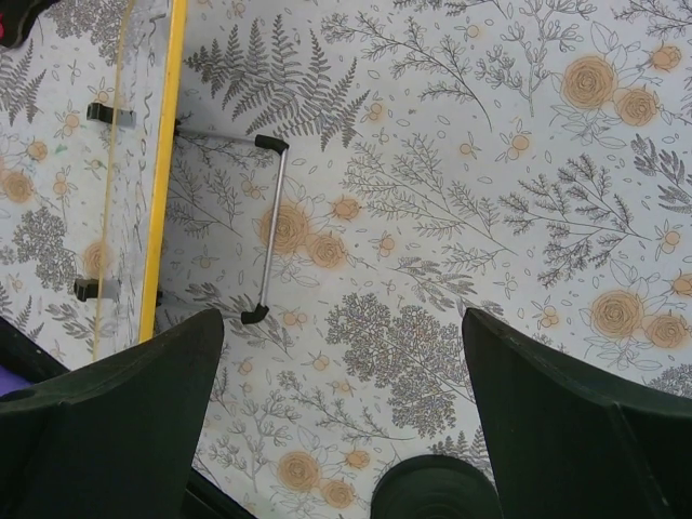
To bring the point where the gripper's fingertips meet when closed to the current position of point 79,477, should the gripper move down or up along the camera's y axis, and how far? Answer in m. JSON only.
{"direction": "down", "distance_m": 0.016}

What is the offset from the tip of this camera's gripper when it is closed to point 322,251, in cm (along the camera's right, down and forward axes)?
(-1.9, -3.0, 21.1)

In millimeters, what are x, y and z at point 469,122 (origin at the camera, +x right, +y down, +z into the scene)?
(98, -112, 335)

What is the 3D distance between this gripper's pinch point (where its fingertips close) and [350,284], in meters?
0.212

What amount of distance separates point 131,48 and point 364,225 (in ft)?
0.682

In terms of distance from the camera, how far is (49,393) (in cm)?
7.4

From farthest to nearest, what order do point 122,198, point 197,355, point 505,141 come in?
1. point 505,141
2. point 122,198
3. point 197,355

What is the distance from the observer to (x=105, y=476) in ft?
0.253

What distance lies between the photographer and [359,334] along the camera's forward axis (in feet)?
1.197

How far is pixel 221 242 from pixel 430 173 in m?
0.187

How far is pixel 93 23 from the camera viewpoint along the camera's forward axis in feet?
1.185

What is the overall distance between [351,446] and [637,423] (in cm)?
34.8

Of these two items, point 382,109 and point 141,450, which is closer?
point 141,450

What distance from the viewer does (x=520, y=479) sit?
0.099m

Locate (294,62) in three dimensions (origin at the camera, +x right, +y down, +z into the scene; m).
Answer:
(-0.042, -0.165, 0.346)

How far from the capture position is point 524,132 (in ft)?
1.087

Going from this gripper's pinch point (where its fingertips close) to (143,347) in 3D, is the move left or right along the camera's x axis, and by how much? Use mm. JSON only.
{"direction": "left", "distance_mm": 48}

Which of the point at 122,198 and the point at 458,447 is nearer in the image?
the point at 122,198

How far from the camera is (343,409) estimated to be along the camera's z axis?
37.4cm

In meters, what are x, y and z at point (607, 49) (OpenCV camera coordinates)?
(0.197, -0.163, 0.318)

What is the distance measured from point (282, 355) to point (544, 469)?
30.6cm

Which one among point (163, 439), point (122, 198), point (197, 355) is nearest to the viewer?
point (163, 439)

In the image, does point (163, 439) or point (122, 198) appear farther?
point (122, 198)

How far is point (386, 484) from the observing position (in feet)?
1.206

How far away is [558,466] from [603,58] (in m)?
0.344

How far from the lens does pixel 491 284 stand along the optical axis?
0.347 m

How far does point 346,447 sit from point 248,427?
9.1 cm
